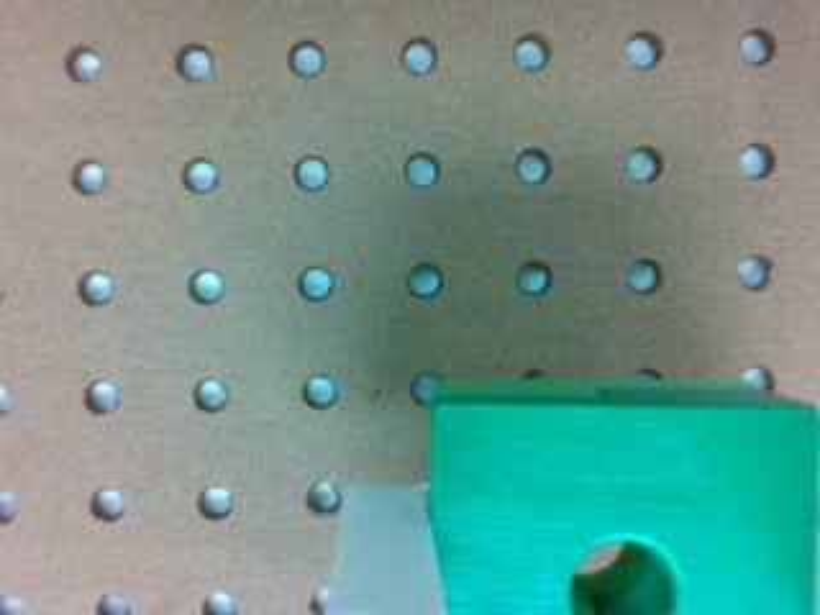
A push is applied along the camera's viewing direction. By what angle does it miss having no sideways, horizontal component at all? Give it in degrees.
Approx. 4°.
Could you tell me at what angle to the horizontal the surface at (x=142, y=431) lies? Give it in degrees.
Approx. 0°.
